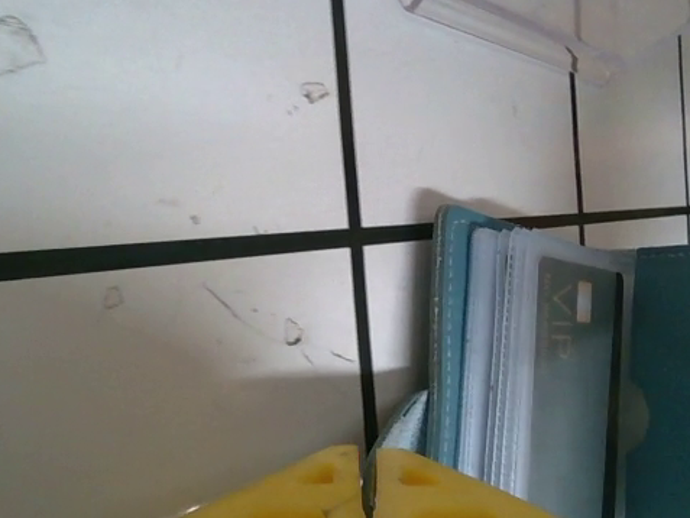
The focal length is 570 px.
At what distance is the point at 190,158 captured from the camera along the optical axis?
9.9cm

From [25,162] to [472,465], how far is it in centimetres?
10.6

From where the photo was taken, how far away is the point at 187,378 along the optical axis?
97mm

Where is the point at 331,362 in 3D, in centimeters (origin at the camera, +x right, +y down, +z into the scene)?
(-0.3, 2.1, 11.8)

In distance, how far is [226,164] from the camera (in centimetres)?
10.3

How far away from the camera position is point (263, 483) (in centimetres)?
7.7

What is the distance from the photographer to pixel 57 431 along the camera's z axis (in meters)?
0.08

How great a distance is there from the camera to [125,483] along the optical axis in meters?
0.09

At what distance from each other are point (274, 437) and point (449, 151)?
81 mm

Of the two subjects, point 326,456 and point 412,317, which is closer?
point 326,456

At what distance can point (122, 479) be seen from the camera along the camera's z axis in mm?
90

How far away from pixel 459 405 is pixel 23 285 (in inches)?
3.54

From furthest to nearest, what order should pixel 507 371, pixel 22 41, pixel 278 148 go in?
pixel 507 371
pixel 278 148
pixel 22 41

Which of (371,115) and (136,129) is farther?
(371,115)

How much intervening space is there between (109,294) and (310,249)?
40 millimetres

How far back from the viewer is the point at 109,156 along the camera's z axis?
90 millimetres

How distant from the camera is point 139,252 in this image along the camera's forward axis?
0.304 feet

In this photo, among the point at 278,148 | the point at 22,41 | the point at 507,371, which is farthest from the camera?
the point at 507,371

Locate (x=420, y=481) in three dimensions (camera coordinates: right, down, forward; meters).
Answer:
(0.010, 0.031, 0.078)

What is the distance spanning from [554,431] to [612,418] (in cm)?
2.8

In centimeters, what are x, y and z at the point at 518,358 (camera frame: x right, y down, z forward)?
(4.2, 2.4, 13.6)

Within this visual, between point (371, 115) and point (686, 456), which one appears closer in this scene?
point (371, 115)

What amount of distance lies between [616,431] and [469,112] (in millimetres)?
100
